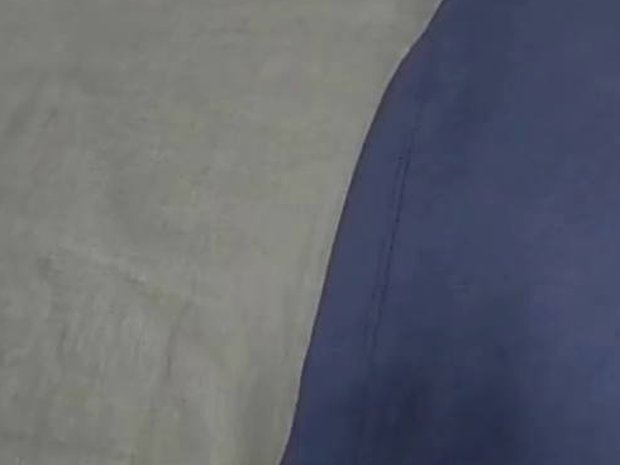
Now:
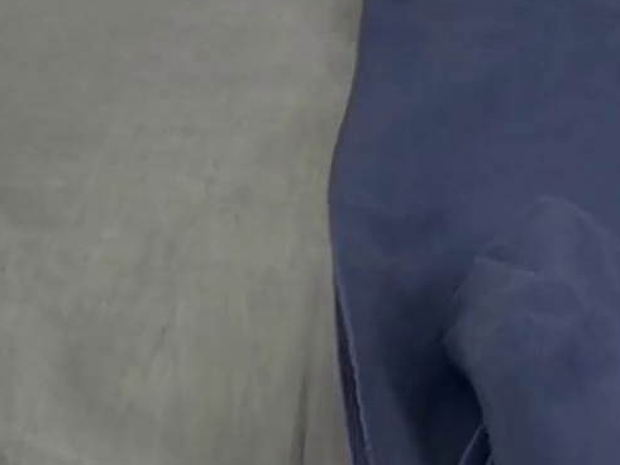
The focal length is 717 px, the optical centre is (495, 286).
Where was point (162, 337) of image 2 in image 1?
[202, 176]
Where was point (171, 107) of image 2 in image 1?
[230, 13]
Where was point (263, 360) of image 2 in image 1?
[285, 196]
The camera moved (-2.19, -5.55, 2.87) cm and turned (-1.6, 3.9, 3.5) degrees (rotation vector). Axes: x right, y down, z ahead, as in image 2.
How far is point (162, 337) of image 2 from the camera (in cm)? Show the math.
Match in image 1: (202, 176)
Lens distortion: too large to triangulate
Depth ≈ 20.7 cm
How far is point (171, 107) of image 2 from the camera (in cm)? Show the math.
Match in image 1: (230, 13)
Lens distortion: too large to triangulate
Depth ≈ 26.4 cm
